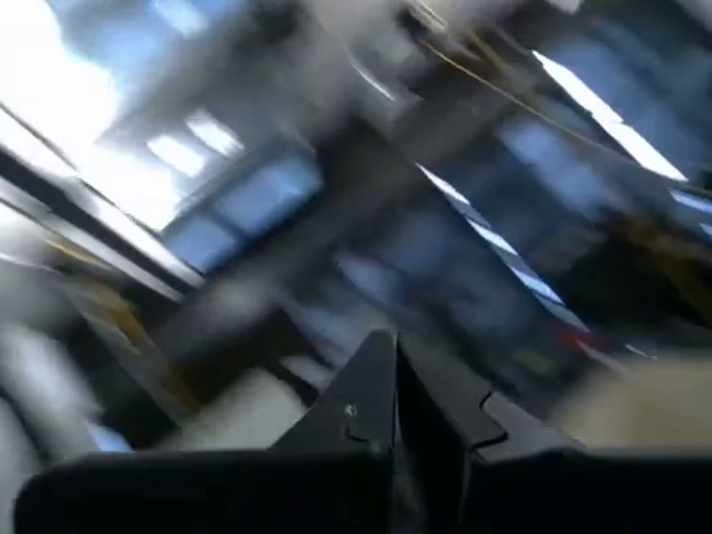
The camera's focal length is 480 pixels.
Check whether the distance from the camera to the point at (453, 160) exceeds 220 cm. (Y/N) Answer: Y
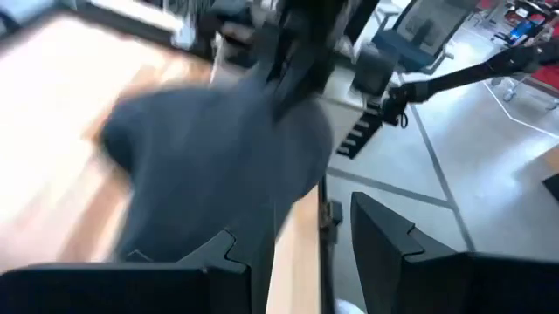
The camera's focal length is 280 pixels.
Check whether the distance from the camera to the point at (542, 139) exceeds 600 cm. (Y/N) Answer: N
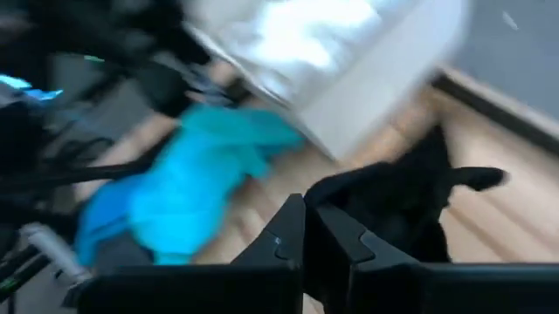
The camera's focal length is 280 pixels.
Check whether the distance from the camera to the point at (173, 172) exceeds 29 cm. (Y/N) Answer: Y
